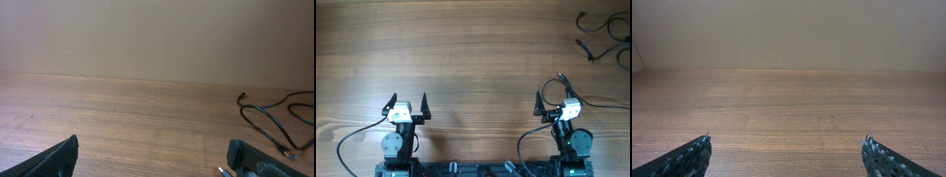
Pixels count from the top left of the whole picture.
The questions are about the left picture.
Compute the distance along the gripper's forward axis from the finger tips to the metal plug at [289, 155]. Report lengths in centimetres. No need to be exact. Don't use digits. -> sixteen centimetres
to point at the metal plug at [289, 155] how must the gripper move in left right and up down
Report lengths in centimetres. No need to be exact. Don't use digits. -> right by twenty-six centimetres, down by eighteen centimetres
